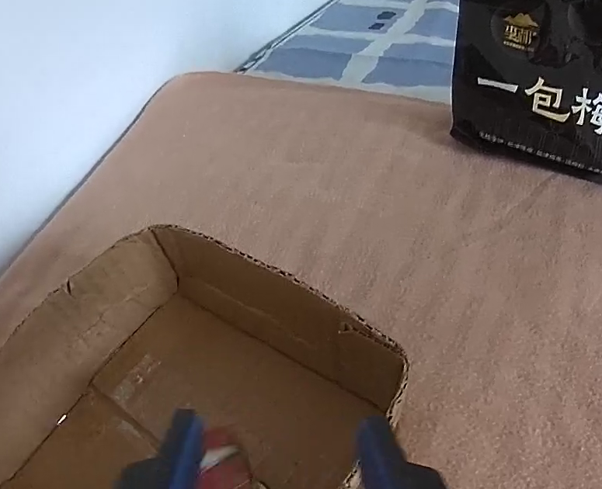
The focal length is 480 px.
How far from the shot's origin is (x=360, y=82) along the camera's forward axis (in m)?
0.483

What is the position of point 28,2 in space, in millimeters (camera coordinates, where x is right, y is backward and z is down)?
(-219, -312, -208)

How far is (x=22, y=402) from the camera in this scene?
0.217 m

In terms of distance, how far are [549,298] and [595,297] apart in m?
0.033

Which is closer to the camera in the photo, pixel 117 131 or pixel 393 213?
pixel 393 213

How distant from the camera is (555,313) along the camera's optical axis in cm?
25.2

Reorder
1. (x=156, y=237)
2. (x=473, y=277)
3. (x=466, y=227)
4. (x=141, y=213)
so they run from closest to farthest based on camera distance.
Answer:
(x=156, y=237)
(x=473, y=277)
(x=466, y=227)
(x=141, y=213)

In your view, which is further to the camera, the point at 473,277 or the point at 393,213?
the point at 393,213

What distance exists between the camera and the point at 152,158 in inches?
16.02

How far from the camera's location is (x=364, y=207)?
0.331m

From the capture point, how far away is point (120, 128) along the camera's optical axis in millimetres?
446

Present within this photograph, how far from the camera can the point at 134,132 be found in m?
0.436

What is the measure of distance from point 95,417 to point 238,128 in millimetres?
275

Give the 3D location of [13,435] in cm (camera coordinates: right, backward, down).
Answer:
(-15.9, -21.3, 10.2)

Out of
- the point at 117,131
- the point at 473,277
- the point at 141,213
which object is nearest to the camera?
the point at 473,277

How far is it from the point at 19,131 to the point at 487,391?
0.392m

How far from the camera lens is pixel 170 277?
281mm

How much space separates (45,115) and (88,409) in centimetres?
26.2

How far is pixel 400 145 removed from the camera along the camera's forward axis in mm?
374

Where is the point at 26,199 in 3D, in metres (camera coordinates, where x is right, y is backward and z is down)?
(-0.237, -0.367, -0.045)

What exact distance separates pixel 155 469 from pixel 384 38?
1.965 feet

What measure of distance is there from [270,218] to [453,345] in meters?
0.154

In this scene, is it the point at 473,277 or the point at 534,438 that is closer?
the point at 534,438
